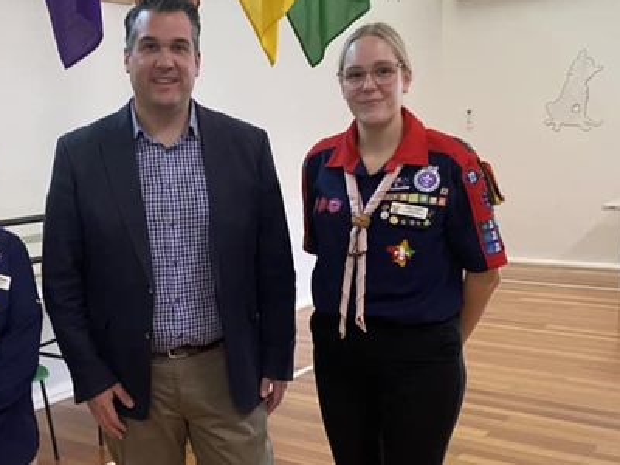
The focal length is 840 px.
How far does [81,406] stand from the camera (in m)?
4.17

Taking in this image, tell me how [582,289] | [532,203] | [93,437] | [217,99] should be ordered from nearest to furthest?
[93,437] → [217,99] → [582,289] → [532,203]

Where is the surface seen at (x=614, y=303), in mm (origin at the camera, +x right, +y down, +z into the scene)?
(2216, 524, 6454)

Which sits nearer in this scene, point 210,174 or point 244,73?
point 210,174

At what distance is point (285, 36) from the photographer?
253 inches

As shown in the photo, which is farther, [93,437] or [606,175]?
[606,175]

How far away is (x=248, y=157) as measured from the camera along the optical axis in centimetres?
191

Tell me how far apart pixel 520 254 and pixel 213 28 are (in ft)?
13.6

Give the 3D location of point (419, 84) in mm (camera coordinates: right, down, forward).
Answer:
(1042, -1431, 8405)

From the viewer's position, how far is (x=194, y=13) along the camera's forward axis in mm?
1821

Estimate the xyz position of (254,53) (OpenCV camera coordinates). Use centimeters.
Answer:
(-40, -128, 606)

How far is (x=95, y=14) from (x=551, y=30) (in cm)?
562

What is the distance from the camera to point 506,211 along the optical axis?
8429mm

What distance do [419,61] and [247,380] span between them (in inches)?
268

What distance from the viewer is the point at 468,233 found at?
178 centimetres

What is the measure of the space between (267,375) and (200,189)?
467 mm

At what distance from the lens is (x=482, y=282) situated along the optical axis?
6.10 feet

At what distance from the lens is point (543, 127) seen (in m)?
8.17

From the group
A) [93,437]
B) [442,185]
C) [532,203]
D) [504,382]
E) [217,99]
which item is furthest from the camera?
[532,203]

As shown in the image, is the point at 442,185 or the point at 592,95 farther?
the point at 592,95

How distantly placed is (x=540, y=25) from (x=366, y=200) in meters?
6.80

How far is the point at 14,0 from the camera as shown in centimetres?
409

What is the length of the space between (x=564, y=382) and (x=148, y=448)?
3215 millimetres
